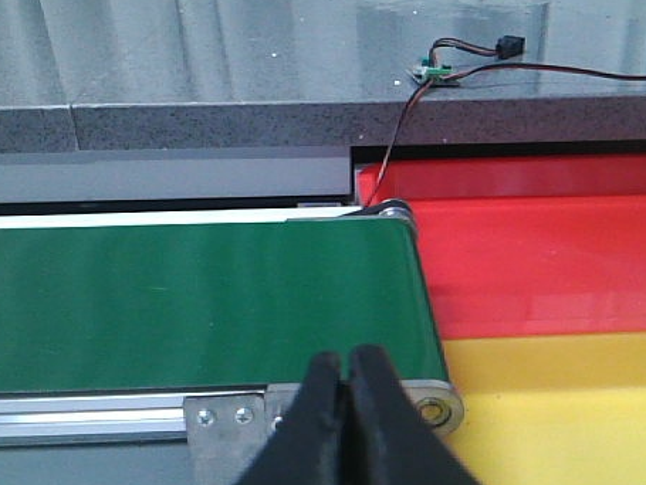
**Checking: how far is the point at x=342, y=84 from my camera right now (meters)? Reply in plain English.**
Its depth is about 0.592 meters.

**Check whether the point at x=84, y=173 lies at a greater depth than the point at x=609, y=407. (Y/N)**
Y

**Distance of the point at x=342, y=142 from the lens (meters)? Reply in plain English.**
Estimated at 0.565 meters.

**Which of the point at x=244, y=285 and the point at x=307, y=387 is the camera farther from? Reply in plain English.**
The point at x=244, y=285 lies farther out.

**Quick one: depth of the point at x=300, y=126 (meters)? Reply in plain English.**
Roughly 0.558 meters.

